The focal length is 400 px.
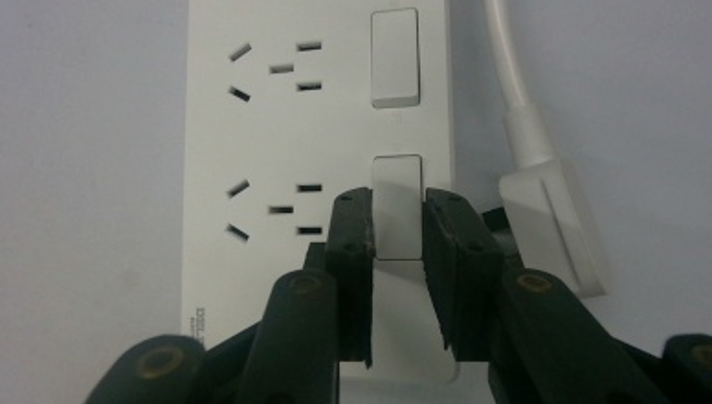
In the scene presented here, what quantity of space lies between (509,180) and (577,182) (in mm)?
17

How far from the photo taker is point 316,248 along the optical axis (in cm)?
8.6

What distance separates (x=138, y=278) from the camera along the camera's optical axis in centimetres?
15.9

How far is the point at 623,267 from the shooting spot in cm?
12.2

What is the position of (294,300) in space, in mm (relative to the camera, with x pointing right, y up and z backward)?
(-10, -16, -67)

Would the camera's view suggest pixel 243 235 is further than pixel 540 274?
Yes

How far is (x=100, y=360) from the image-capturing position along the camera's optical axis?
0.528 feet

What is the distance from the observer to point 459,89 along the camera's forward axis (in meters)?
0.135

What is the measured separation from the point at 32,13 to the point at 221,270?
0.514 ft

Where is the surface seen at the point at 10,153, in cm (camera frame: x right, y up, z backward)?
(-15.2, 2.1, -17.7)

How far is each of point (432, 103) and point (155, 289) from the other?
0.414 ft

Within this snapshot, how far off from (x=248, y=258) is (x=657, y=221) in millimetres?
127

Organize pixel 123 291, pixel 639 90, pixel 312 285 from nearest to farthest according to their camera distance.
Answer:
pixel 312 285 → pixel 639 90 → pixel 123 291

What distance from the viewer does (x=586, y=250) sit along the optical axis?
0.092 metres

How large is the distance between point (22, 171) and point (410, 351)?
0.604ft

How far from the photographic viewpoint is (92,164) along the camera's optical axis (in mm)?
167

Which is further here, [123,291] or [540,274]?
[123,291]

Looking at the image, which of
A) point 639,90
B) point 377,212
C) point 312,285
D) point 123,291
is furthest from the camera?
point 123,291

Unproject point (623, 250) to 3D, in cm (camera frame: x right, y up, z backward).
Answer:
(8.4, -1.5, -12.3)

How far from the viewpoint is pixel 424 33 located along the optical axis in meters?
0.115

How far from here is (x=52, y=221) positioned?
0.557ft

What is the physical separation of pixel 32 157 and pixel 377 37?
0.526ft

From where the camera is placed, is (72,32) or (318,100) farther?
(72,32)
